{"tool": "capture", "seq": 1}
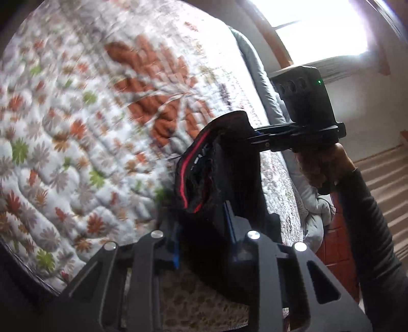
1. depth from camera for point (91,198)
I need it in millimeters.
79 mm.
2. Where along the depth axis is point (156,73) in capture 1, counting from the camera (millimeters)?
157 mm.
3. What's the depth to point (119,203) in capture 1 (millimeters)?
96 mm.
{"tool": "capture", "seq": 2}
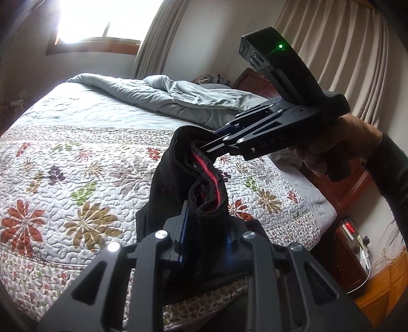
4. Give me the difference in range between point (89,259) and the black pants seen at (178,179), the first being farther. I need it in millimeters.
87 mm.
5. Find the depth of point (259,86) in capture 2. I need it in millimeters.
1511 mm.
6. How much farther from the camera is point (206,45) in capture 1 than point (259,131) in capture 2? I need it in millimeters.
252 mm.
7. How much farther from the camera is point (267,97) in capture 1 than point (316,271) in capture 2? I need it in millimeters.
961 mm.
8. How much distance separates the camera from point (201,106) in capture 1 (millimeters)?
222 mm.
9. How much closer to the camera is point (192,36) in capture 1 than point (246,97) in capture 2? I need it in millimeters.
836 mm.
